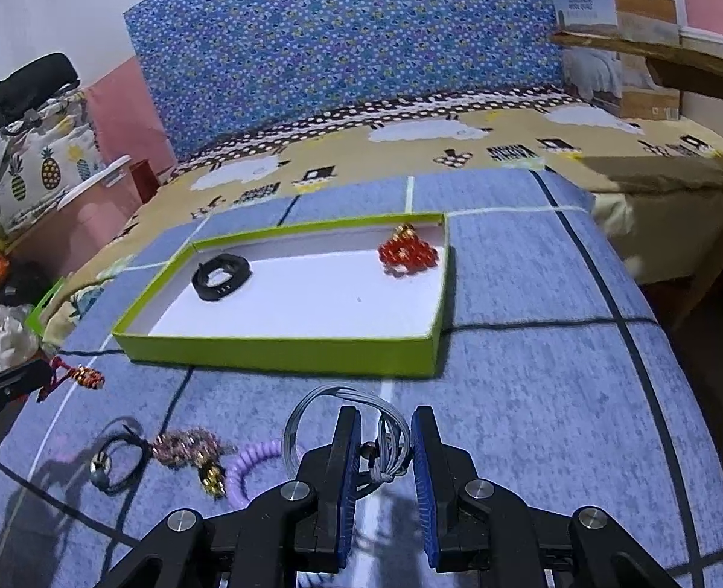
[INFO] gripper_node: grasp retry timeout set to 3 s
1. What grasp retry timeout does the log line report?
The log line reports a grasp retry timeout of 3 s.
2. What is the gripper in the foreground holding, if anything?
A looped grey band
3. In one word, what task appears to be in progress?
Sorting
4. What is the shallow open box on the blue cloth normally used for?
It is normally used for holding and organizing small items.
5. Next, the distance between the green-rimmed white tray located at <289, 352> and the red bead ornament located at <408, 253>. (in cm) Answer in a sentence.
The actual distance between the green-rimmed white tray located at <289, 352> and the red bead ornament located at <408, 253> is close to 12.8 centimetres.
